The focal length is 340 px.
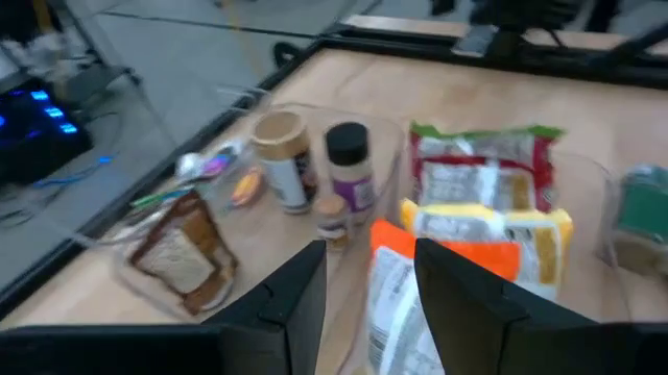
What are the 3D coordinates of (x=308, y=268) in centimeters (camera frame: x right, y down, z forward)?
(-0.7, 1.9, 8.3)

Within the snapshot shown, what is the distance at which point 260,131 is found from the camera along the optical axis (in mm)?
357

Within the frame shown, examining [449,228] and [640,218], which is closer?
[449,228]

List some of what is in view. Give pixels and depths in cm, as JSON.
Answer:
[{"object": "orange ramen packet", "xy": [402, 303], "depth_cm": 22.6}]

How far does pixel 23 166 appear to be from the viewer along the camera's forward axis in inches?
80.06

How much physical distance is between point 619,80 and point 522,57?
0.14m

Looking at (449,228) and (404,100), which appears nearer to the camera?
(449,228)

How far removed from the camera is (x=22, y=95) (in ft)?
6.64

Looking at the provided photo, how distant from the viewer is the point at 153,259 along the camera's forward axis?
0.875 ft

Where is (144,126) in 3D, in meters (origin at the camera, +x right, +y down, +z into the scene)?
(-1.278, -0.428, 2.231)

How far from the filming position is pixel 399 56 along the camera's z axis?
66.7cm

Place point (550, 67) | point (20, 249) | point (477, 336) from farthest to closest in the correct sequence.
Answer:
point (20, 249)
point (550, 67)
point (477, 336)

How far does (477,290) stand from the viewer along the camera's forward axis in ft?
0.23

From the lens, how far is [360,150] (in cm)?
31.9

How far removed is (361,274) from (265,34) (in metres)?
3.11

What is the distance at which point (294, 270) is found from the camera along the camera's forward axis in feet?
0.27

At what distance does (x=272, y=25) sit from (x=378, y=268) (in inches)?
132.11

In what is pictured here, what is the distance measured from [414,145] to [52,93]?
2689 mm
